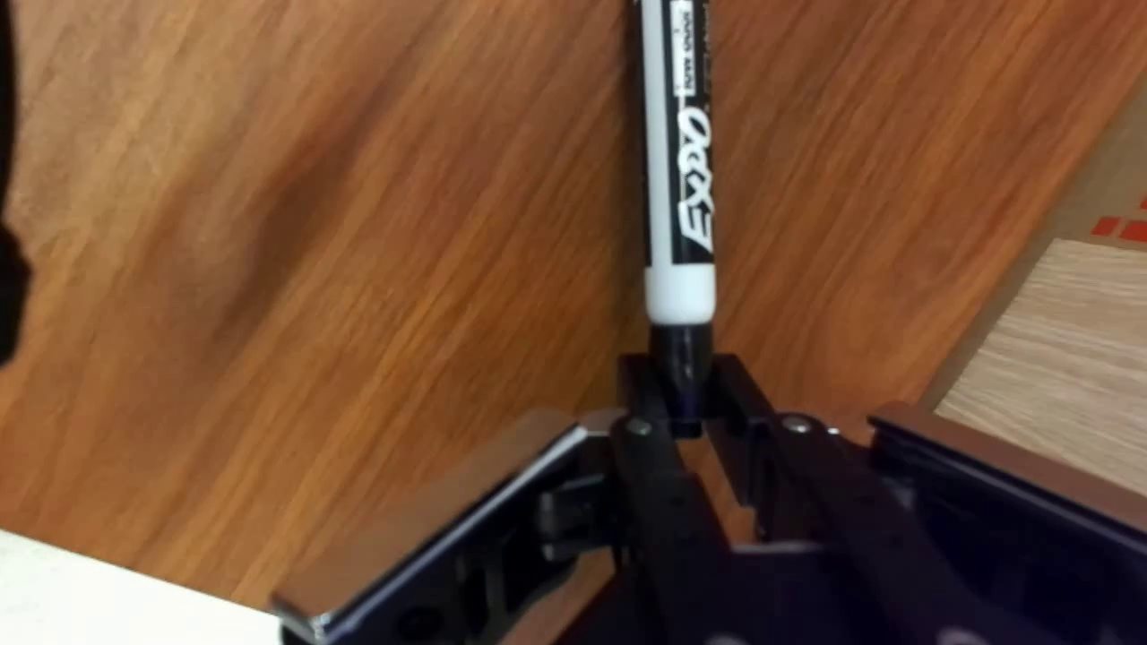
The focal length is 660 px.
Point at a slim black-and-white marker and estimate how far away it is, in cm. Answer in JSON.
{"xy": [675, 249], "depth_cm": 14.6}
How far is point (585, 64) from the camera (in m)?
0.159
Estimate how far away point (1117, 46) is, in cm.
19.8
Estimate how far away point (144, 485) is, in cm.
15.8
